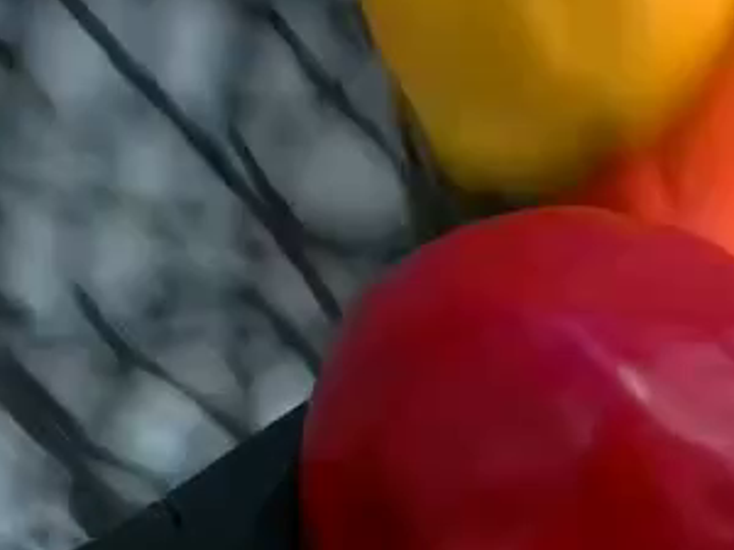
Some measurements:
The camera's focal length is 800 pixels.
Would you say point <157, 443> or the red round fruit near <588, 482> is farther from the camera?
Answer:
point <157, 443>
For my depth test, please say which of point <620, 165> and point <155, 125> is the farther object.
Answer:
point <155, 125>
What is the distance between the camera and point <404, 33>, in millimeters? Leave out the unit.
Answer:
156
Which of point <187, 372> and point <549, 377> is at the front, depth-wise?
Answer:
point <549, 377>
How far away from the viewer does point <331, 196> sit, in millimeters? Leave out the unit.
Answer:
193
